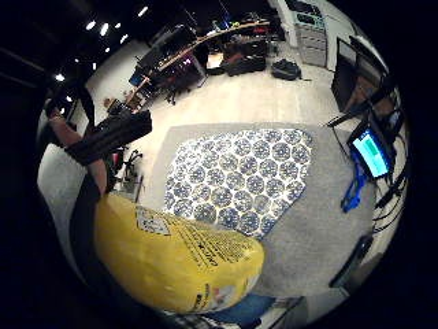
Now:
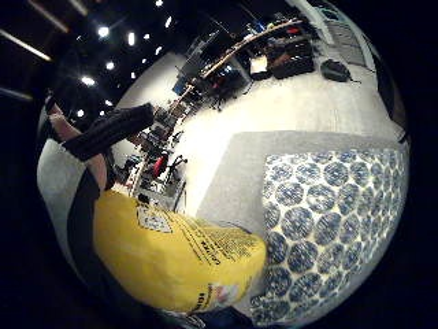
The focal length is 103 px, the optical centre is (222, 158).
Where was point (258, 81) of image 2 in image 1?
[212, 76]
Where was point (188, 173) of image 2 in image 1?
[144, 167]
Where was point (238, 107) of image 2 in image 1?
[190, 100]
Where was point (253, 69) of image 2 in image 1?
[209, 64]
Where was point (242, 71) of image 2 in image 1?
[199, 66]
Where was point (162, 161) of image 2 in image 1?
[117, 157]
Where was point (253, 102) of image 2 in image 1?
[204, 96]
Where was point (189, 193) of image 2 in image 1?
[147, 187]
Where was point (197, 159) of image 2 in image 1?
[152, 152]
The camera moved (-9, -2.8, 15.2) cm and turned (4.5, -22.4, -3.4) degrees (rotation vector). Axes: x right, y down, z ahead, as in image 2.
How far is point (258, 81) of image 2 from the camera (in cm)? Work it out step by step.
Match in image 1: (212, 76)
Lens distortion: too large to triangulate
Depth by eye ≈ 152.5 cm
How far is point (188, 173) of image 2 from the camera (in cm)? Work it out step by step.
Match in image 1: (144, 167)
Lens distortion: too large to triangulate
Depth by eye ≈ 172.9 cm
